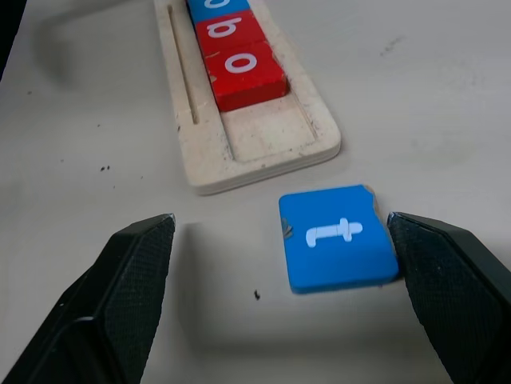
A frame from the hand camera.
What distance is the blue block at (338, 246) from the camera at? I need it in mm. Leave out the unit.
94
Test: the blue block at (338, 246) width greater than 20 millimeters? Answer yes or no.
Yes
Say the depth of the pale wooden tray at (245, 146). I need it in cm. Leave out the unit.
12.4
